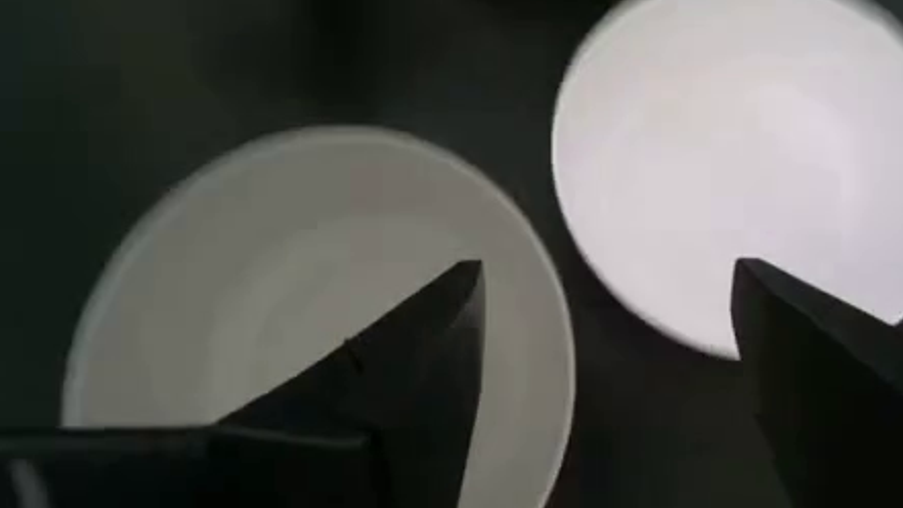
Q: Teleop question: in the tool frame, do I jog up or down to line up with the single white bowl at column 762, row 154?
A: It's down in the gripper's frame.
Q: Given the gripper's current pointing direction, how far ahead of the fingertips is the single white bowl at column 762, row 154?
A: It's 19.8cm.
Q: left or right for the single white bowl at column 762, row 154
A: Right!
